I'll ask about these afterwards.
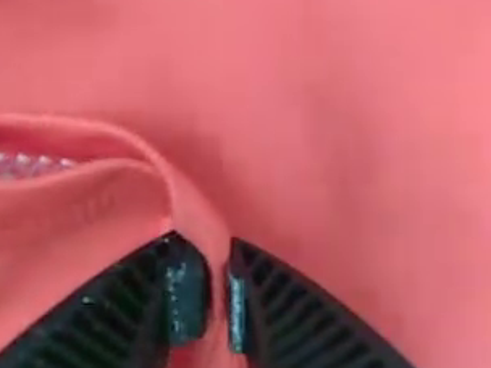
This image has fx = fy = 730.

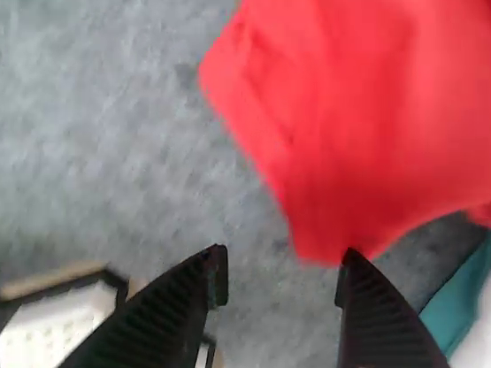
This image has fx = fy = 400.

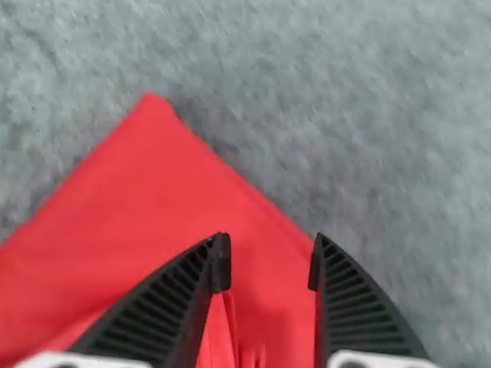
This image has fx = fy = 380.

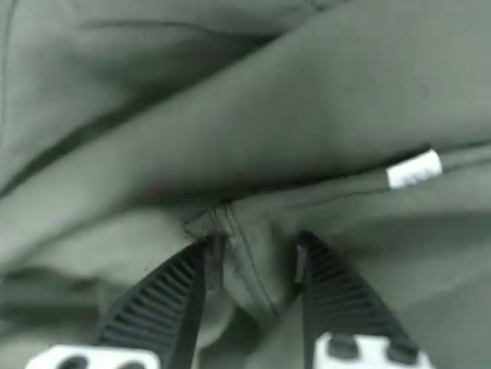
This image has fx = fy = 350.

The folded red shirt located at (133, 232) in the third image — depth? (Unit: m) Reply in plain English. 0.181 m from the camera.
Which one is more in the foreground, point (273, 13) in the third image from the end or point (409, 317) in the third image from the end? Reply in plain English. The closer one is point (409, 317) in the third image from the end.
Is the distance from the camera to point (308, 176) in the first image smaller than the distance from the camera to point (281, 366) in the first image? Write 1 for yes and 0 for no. 0
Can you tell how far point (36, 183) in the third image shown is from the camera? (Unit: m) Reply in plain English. The camera is 0.186 m from point (36, 183) in the third image shown.
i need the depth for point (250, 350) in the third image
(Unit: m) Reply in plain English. 0.196 m, roughly.
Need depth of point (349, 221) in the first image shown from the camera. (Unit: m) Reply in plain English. I'd say 0.159 m.
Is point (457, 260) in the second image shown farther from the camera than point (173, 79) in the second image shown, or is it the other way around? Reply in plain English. Point (457, 260) in the second image shown, I'd say.
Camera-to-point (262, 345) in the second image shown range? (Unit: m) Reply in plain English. The camera is 0.203 m from point (262, 345) in the second image shown.
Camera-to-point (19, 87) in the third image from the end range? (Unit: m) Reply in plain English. 0.155 m from the camera.
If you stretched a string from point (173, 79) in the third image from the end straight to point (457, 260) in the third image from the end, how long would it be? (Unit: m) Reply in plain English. Just about 0.146 m.
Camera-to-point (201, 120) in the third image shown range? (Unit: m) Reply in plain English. Somewhere near 0.196 m.
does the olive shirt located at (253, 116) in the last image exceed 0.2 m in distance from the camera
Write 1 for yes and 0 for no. 0
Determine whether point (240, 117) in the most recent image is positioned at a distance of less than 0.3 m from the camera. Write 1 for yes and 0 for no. 1
